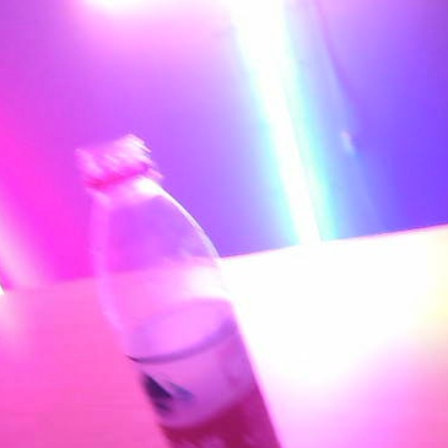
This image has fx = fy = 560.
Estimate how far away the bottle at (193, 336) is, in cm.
28.8
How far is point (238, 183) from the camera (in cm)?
199.7
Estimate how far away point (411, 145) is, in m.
1.779
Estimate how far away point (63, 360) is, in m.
0.640
